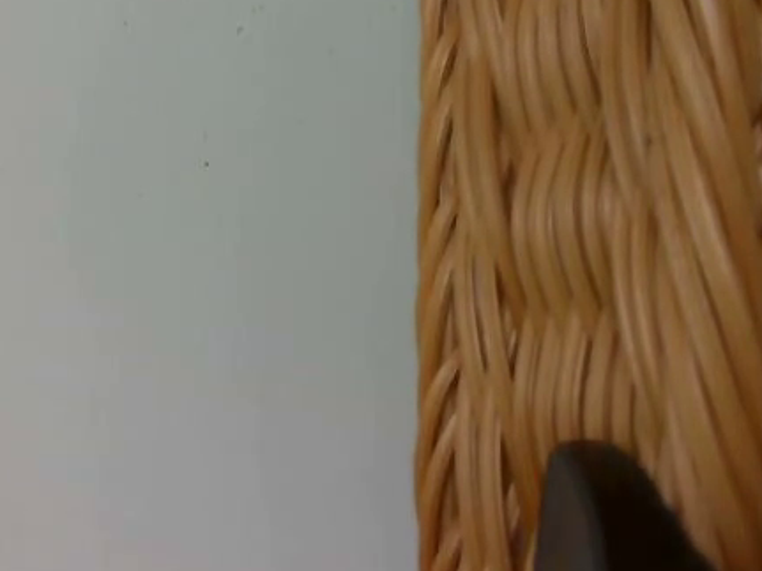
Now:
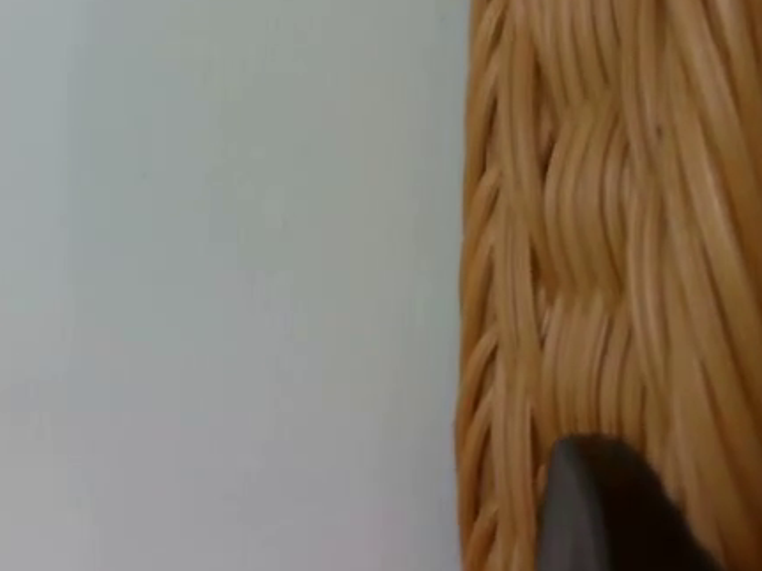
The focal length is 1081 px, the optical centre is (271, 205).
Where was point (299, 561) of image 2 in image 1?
[6, 432]
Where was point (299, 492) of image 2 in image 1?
[5, 380]
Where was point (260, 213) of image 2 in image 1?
out of view
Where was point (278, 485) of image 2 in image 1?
out of view
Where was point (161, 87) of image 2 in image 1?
out of view
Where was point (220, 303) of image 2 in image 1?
out of view
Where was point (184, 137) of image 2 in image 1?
out of view
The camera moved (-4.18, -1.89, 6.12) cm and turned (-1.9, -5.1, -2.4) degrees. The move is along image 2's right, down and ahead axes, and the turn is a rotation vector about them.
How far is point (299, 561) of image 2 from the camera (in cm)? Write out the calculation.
Same point in image 1: (6, 432)
Lens distortion: small
Corrected for the turn = (6, 432) rotated by (1.9, 5.1, 2.4) degrees = (99, 382)
Disparity in x = 99 - 299 = -200 px
Pixels from centre = 99 - 271 = -172 px
Depth = (focal length * move right - pixels from centre * move ahead) / disparity = (1081 * (-4.18) - (-172) * 6.12) / (-200) = (-4518.58 - (-1052.64)) / (-200) = -3465.94 / (-200) = 17.3 cm
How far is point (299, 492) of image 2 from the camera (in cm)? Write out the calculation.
Same point in image 1: (5, 380)
Lens distortion: small
Corrected for the turn = (5, 380) rotated by (1.9, 5.1, 2.4) degrees = (100, 332)
Disparity in x = 100 - 299 = -199 px
Pixels from centre = 100 - 271 = -171 px
Depth = (focal length * move right - pixels from centre * move ahead) / disparity = (1081 * (-4.18) - (-171) * 6.12) / (-199) = (-4518.58 - (-1046.52)) / (-199) = -3472.06 / (-199) = 17.4 cm
